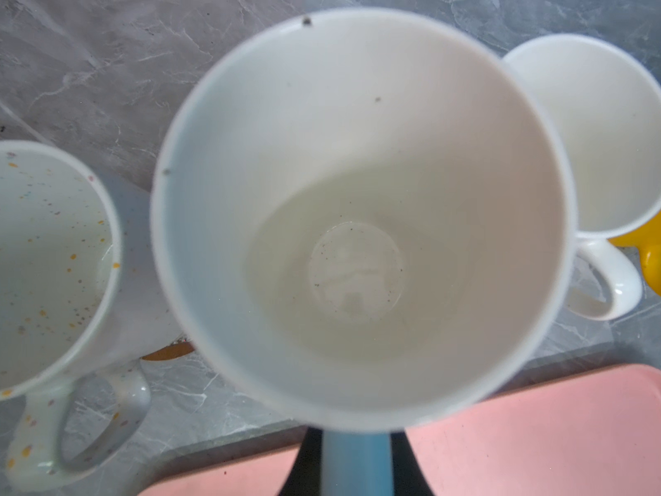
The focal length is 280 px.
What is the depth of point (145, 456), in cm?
18.6
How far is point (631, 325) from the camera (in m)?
0.21
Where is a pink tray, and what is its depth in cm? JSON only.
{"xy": [600, 432], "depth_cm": 19.1}
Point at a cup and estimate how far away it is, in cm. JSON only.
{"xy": [600, 95], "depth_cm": 12.6}
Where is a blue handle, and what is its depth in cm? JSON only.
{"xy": [355, 455], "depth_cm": 6.4}
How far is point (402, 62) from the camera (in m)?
0.07
